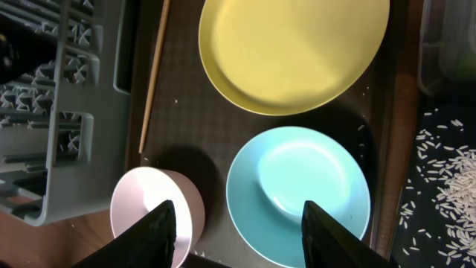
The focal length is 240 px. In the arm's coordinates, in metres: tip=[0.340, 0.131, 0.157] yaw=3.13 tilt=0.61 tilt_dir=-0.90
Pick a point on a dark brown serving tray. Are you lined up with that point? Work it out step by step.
Dark brown serving tray: pixel (202, 129)
Spot straight below the gripper: (301, 173)
Error right in the picture ~ -0.117 m
Error up in the picture ~ 0.047 m
Picture right, in the arm's axes = (cos(yaw), sin(yaw)) = (cos(3.13), sin(3.13)) = (-1.000, 0.012)
Picture up, in the arm's axes = (-sin(yaw), cos(yaw)) = (-0.012, -1.000)
Move = error right * picture right + error up * picture up = -0.117 * (-1.000, 0.012) + 0.047 * (-0.012, -1.000) = (0.116, -0.048) m
Goal = tip + move = (0.340, 0.131) + (0.116, -0.048) = (0.456, 0.083) m
Distance to move = sqrt(0.116**2 + (-0.048)**2) = 0.126 m
Lined up (within 0.02 m)? 0.126 >= 0.02, so no
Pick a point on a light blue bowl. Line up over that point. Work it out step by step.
Light blue bowl: pixel (293, 167)
Spot straight below the gripper: (301, 173)
Error right in the picture ~ -0.008 m
Error up in the picture ~ 0.005 m
Picture right, in the arm's axes = (cos(yaw), sin(yaw)) = (cos(3.13), sin(3.13)) = (-1.000, 0.012)
Picture up, in the arm's axes = (-sin(yaw), cos(yaw)) = (-0.012, -1.000)
Move = error right * picture right + error up * picture up = -0.008 * (-1.000, 0.012) + 0.005 * (-0.012, -1.000) = (0.008, -0.005) m
Goal = tip + move = (0.340, 0.131) + (0.008, -0.005) = (0.348, 0.126) m
Distance to move = sqrt(0.008**2 + (-0.005)**2) = 0.009 m
Lined up to begin with (within 0.02 m)? 0.009 < 0.02, so yes
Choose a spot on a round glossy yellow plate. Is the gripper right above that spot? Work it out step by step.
Round glossy yellow plate: pixel (288, 49)
Spot straight below the gripper: (301, 173)
Error right in the picture ~ -0.012 m
Error up in the picture ~ 0.127 m
Picture right, in the arm's axes = (cos(yaw), sin(yaw)) = (cos(3.13), sin(3.13)) = (-1.000, 0.012)
Picture up, in the arm's axes = (-sin(yaw), cos(yaw)) = (-0.012, -1.000)
Move = error right * picture right + error up * picture up = -0.012 * (-1.000, 0.012) + 0.127 * (-0.012, -1.000) = (0.010, -0.127) m
Goal = tip + move = (0.340, 0.131) + (0.010, -0.127) = (0.350, 0.004) m
Distance to move = sqrt(0.010**2 + (-0.127)**2) = 0.127 m
Lined up (within 0.02 m)? 0.127 >= 0.02, so no
